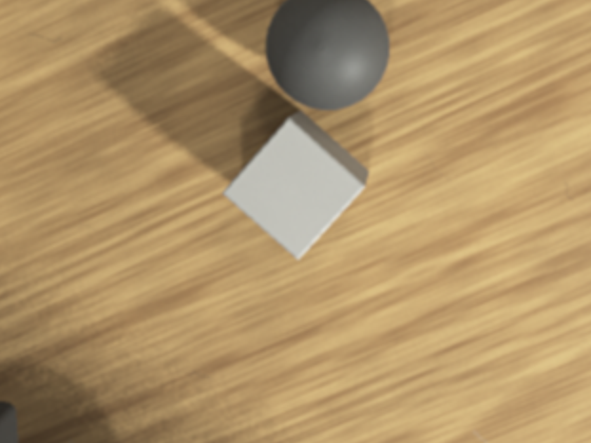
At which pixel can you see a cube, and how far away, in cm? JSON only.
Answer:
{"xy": [297, 183], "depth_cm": 24.7}

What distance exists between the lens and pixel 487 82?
0.263 metres

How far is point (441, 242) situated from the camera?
0.910ft

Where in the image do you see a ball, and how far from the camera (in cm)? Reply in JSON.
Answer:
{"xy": [327, 46], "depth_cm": 22.9}

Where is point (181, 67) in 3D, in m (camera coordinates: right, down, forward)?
(-0.039, -0.054, 0.277)

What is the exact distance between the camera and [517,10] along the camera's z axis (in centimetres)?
25.7

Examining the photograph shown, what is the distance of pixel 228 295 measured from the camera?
11.50 inches

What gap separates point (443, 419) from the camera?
0.291 metres

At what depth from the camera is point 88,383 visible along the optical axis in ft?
1.006

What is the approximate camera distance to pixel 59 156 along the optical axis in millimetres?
290

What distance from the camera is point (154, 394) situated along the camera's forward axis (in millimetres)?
304
